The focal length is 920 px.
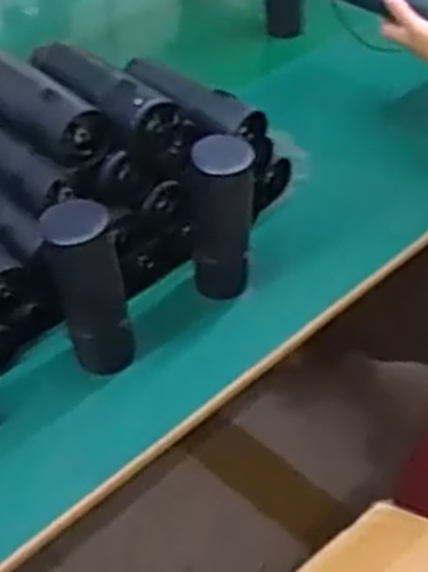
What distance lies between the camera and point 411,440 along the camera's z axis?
5.054 feet

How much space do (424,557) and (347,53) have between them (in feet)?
2.23

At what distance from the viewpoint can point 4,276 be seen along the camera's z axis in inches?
31.43

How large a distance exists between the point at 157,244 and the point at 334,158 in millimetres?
318

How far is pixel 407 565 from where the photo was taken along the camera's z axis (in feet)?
2.72

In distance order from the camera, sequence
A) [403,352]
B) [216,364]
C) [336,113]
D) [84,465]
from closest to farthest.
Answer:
[84,465] < [216,364] < [336,113] < [403,352]

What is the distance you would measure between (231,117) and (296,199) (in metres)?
0.20

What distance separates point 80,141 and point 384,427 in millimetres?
937

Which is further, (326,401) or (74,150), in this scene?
(326,401)

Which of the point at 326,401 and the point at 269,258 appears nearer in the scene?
the point at 269,258

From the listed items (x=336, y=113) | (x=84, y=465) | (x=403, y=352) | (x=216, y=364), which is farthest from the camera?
(x=403, y=352)

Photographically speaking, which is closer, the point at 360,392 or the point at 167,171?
the point at 167,171

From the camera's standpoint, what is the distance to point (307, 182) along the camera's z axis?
42.52 inches

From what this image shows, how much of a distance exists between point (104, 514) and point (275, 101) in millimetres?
718

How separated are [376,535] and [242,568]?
2.162ft

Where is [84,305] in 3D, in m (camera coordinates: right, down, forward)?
(-0.112, 0.016, 0.807)

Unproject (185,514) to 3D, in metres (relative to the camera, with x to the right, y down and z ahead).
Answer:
(-0.044, 0.362, 1.488)

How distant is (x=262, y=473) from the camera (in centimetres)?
163.1

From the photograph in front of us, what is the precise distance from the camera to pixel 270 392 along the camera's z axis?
1621 mm

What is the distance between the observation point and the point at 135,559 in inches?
57.70

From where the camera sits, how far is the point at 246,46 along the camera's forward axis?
71.39 inches

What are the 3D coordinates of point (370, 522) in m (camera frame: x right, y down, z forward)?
(0.150, 0.226, 0.884)

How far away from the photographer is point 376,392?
1567 millimetres
